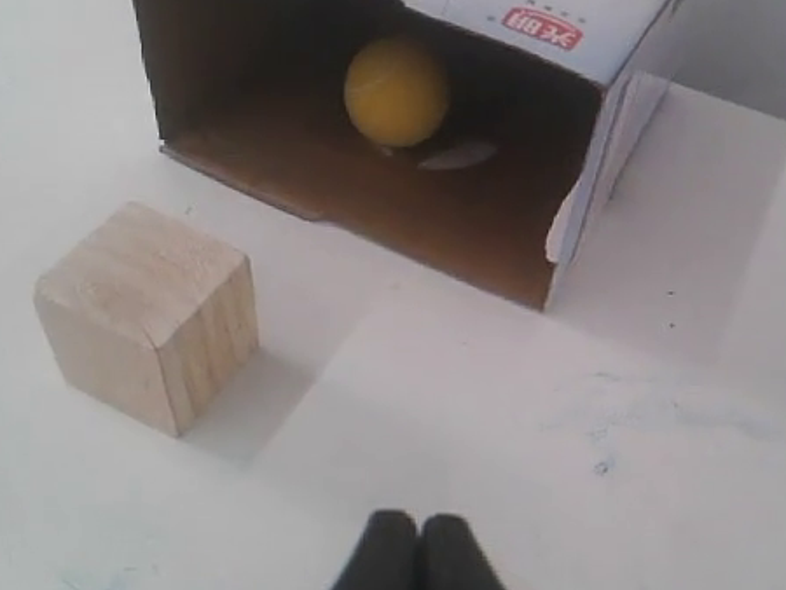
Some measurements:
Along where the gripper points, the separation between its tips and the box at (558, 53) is 260 mm.
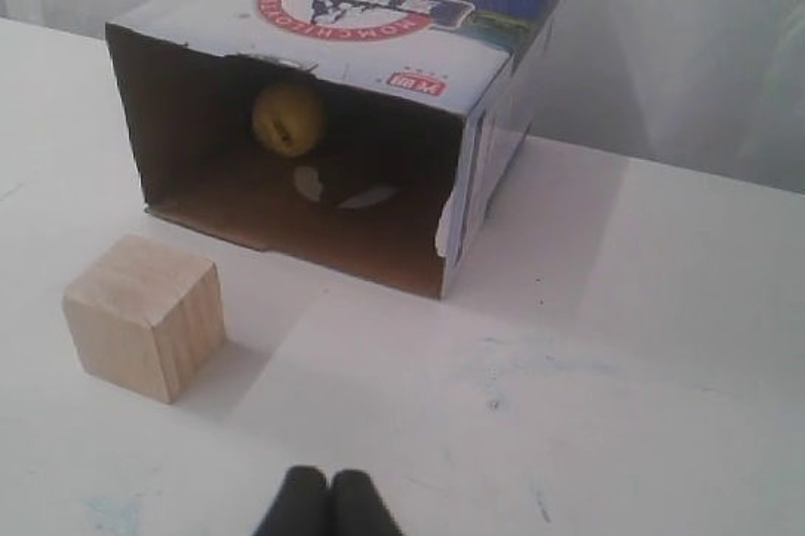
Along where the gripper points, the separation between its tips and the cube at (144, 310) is 261 mm.
